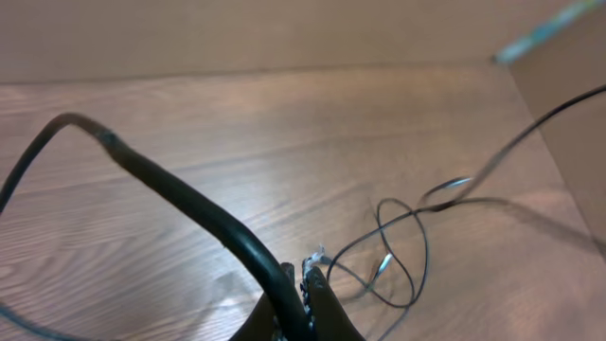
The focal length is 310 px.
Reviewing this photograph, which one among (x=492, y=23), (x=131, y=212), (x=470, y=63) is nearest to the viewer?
(x=131, y=212)

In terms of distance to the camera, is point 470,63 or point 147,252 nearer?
point 147,252

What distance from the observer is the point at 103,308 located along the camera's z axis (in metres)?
0.40

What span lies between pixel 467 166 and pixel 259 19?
0.55m

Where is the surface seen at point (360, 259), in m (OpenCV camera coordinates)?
(0.098, 0.155, 0.544)

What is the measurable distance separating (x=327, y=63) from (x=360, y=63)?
88 millimetres

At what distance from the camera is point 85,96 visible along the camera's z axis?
472mm

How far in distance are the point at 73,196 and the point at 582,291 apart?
1.04 meters

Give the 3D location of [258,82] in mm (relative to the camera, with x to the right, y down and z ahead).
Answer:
(-89, -168, 587)

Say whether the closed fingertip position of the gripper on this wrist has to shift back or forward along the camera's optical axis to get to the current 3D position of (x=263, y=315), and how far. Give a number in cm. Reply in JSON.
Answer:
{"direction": "back", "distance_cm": 3.3}

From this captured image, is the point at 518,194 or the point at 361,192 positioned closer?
the point at 361,192

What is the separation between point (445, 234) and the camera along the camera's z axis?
2.055 feet

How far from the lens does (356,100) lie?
65.8 cm

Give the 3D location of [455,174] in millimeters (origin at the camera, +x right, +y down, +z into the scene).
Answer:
(340, 8, 690)

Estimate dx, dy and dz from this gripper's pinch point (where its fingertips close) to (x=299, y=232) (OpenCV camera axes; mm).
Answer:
(-8, 70, 426)

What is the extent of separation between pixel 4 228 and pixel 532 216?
3.263 ft

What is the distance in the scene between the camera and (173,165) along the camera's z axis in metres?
0.48

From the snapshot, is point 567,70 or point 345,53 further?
point 567,70

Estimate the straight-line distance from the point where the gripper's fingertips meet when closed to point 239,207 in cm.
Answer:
41.8

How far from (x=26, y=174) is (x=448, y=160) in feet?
2.49

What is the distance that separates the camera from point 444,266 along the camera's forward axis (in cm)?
60.1

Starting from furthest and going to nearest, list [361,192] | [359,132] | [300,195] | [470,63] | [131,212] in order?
[470,63] > [359,132] > [361,192] > [300,195] > [131,212]

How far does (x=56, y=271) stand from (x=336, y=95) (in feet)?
1.78

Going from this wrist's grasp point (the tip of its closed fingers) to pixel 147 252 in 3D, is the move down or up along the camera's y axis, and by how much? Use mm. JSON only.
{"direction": "down", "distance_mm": 82}

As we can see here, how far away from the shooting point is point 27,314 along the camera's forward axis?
369 millimetres

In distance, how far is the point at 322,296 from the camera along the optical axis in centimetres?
7.1

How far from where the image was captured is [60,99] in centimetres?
45.7
